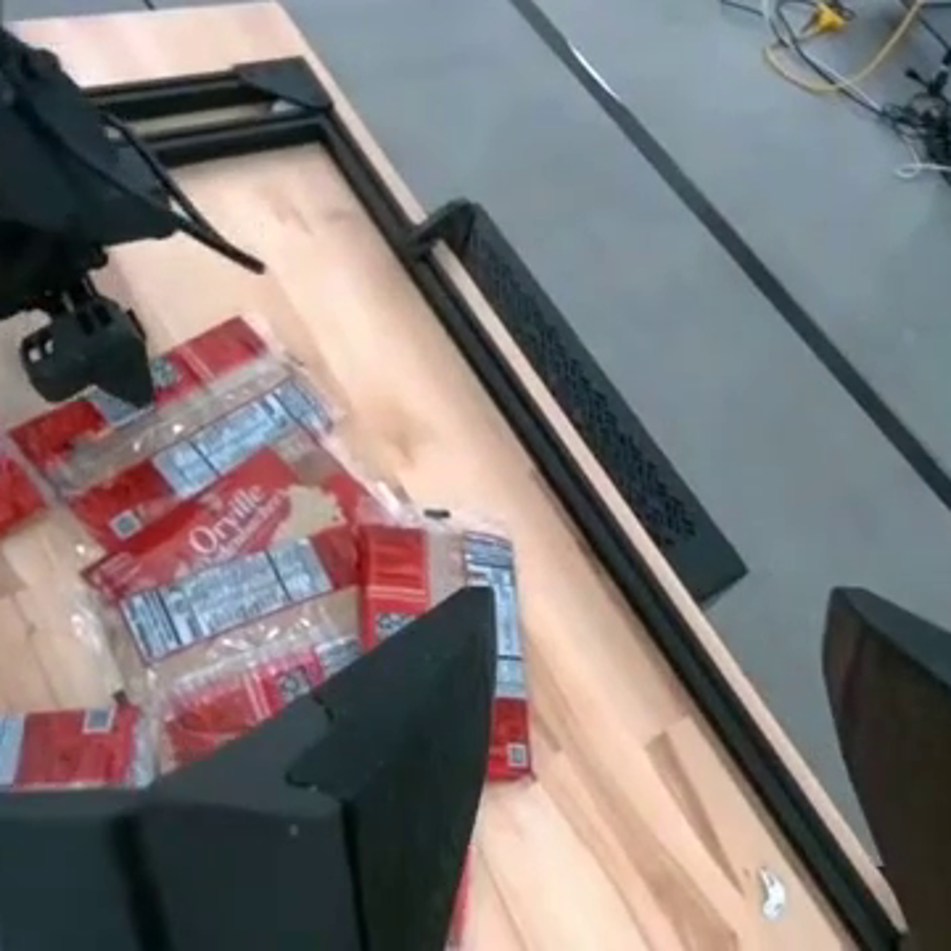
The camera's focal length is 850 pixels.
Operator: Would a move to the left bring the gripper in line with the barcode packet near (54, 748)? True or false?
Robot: True.
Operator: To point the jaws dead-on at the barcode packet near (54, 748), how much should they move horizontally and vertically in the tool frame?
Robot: Left 10.7 inches; down 8.5 inches.
